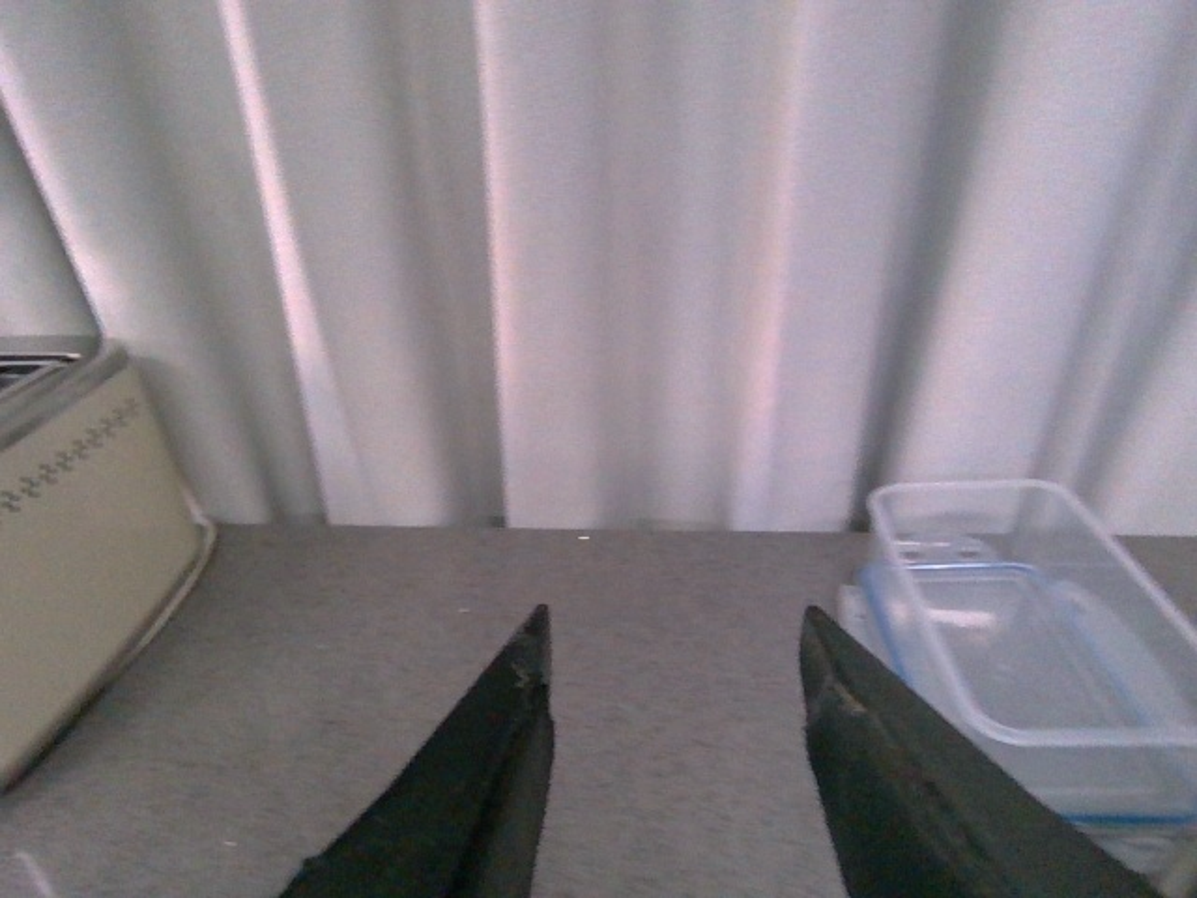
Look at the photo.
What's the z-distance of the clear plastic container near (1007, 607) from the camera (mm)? 484 mm
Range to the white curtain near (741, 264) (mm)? 487 mm
